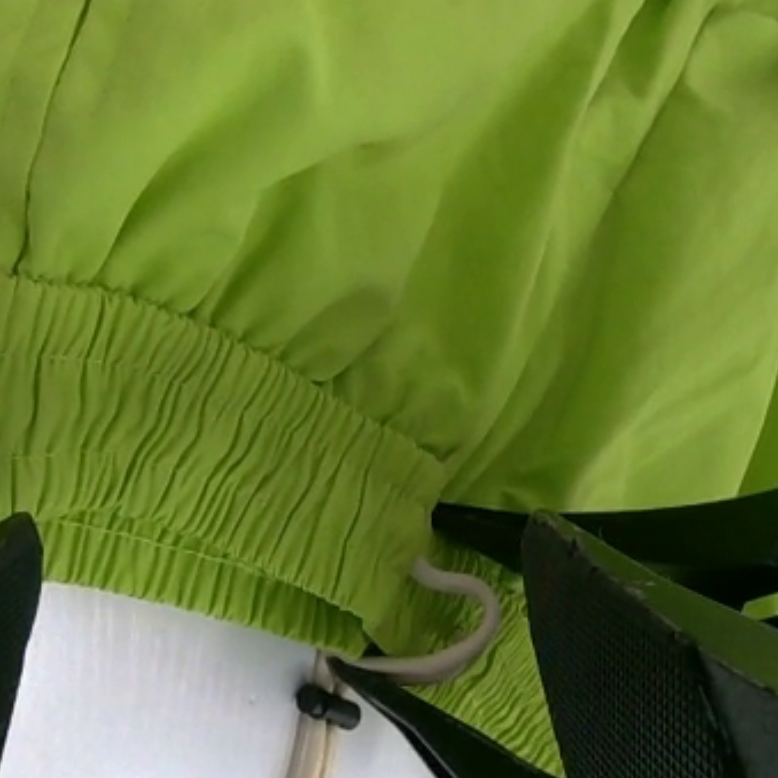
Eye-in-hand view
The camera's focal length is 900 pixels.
<question>remaining gripper advance to the drawstring at pixel (x=313, y=753)? Answer in inches. Format: JSON</question>
<answer>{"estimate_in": 0.6}</answer>
<question>how far sideways is the drawstring at pixel (x=313, y=753) from the tool tip
Answer in inches. Format: JSON Count right as positive.</question>
<answer>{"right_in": 0.5}</answer>
